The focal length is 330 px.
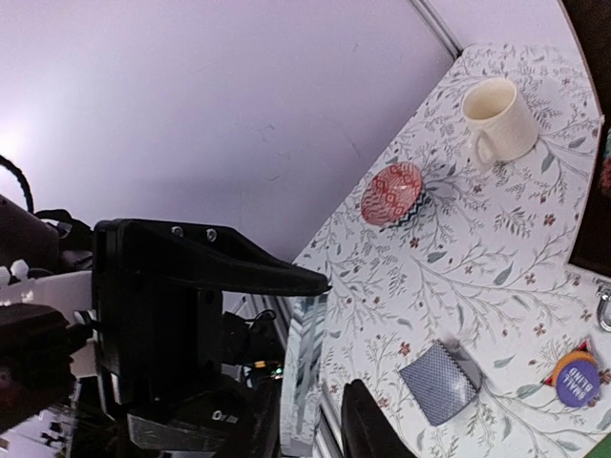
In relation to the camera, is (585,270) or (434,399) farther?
(434,399)

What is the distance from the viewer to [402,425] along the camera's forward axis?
1.102 ft

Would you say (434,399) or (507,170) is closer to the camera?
(434,399)

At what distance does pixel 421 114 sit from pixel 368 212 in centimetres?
27.2

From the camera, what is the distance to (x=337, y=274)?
57.7 cm

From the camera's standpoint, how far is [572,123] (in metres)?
0.339

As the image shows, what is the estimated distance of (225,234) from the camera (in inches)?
5.85

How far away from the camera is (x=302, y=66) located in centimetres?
59.7

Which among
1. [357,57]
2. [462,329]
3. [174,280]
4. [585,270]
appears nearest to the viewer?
[174,280]

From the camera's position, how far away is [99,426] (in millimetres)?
2407

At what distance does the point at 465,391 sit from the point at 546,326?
0.366 ft

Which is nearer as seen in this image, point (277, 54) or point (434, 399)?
point (434, 399)

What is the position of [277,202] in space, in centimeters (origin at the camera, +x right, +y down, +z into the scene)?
(-6.5, -5.3, 71.2)

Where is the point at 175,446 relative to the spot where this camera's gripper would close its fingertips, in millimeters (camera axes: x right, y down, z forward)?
(-56, 38, 12)

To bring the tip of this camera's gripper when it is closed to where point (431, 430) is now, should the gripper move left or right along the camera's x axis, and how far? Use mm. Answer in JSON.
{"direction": "right", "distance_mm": 142}

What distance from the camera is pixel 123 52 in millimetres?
475

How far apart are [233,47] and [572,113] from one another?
1.923ft

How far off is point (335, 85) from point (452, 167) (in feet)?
0.995

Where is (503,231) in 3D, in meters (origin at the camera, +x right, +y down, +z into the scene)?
(0.253, 0.006, 0.369)

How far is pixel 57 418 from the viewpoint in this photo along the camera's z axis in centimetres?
209.9

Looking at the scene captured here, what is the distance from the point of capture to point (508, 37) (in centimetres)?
49.0

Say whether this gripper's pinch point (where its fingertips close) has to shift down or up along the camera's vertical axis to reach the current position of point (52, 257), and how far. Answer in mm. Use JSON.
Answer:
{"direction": "up", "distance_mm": 35}

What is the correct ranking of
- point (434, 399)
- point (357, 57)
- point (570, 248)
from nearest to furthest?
point (570, 248) → point (434, 399) → point (357, 57)

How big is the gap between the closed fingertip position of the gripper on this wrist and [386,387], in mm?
347

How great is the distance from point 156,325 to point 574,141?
0.500 m

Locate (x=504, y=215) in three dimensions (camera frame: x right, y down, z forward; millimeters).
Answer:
(261, -16, 378)

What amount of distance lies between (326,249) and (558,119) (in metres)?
0.478
